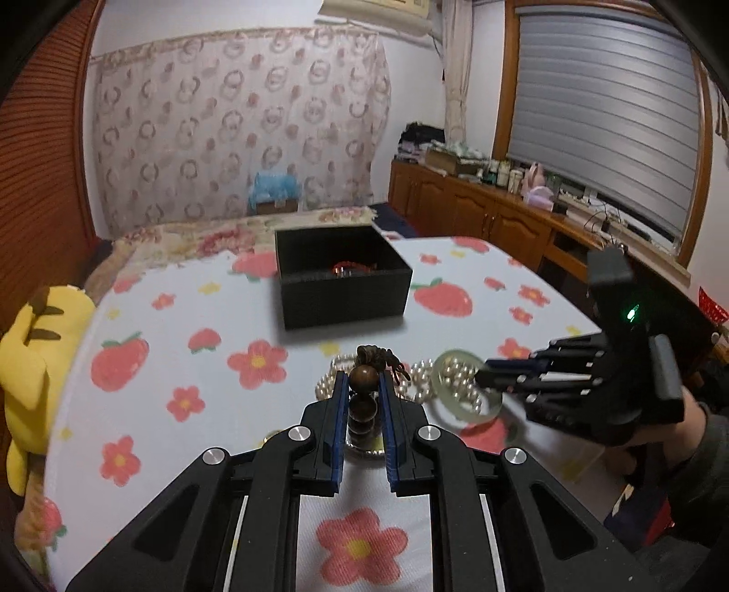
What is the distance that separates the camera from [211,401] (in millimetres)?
193

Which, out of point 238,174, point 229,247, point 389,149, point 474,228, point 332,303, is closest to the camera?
point 332,303

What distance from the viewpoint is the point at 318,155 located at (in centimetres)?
190.8

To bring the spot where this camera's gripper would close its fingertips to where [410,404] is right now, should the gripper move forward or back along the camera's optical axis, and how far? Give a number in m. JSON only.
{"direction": "back", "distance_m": 0.037}

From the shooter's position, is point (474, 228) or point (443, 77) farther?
point (443, 77)

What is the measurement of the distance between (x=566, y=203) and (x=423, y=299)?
1.645 m

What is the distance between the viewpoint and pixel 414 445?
7.4cm

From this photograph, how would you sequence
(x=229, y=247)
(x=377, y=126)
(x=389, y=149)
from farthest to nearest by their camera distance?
(x=389, y=149) > (x=377, y=126) > (x=229, y=247)

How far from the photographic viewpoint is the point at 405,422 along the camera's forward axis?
84 mm

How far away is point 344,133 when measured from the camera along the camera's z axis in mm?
1855

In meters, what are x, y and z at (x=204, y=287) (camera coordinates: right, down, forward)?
(-0.204, -0.028, 0.317)

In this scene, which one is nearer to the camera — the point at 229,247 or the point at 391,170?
the point at 229,247

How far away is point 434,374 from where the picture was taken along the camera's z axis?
22.0 cm

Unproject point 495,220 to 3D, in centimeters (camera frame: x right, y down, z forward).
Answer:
(73.8, -50.3, 139.4)

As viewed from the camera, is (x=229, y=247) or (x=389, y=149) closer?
(x=229, y=247)

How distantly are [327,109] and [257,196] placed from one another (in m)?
0.862

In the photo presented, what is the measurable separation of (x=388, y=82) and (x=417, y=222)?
122.5 centimetres

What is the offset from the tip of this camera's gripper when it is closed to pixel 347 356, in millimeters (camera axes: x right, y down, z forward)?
(-15, 7, 117)

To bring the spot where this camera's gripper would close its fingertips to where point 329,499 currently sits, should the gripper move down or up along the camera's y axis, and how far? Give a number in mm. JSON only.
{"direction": "down", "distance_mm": 85}

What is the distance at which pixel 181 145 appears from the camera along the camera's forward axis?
4.590 feet

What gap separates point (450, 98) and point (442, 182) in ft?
2.694

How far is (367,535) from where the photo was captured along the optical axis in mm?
129

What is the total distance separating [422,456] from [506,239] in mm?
1544

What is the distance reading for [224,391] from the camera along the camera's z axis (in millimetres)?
203

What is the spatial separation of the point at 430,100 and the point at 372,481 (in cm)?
266.1

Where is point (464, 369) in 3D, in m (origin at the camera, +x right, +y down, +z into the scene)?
(0.087, 0.051, 0.227)

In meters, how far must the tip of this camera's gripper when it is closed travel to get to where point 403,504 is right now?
0.095
